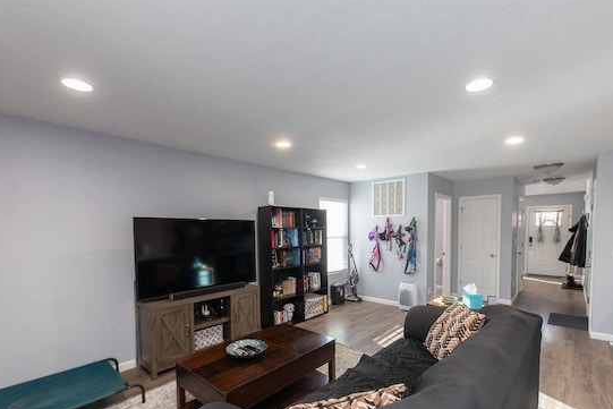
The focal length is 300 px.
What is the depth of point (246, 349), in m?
2.334
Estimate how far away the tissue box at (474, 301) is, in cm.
282.2
